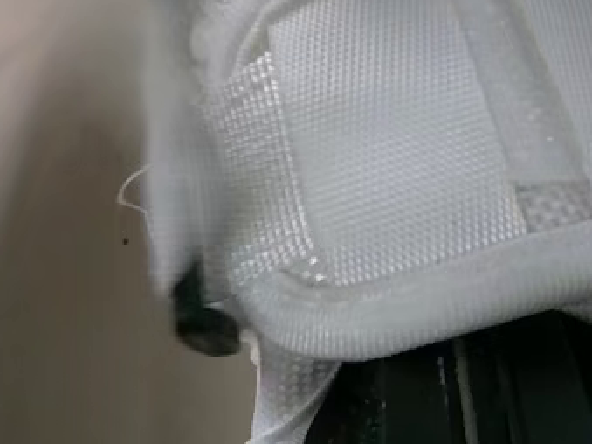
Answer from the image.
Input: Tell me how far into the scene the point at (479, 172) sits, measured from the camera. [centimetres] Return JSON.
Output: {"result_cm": 6.4}
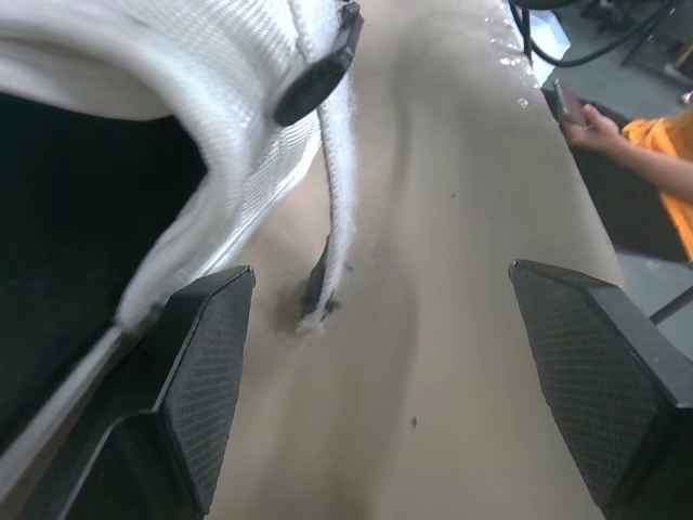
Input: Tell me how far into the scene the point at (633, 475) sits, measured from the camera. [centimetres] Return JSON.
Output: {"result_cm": 6.2}
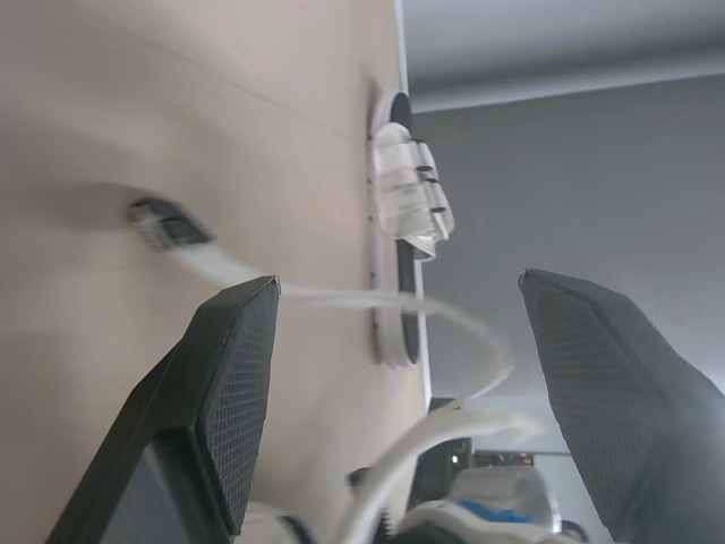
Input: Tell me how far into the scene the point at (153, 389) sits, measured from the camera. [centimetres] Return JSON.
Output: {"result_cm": 6.3}
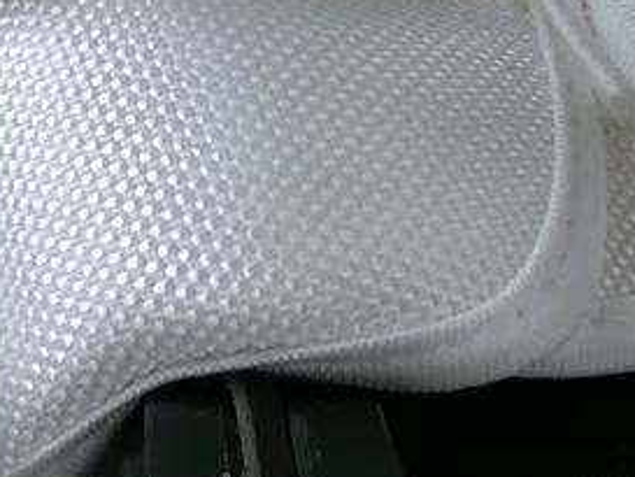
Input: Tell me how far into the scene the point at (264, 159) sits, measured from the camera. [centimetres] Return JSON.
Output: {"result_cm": 8.6}
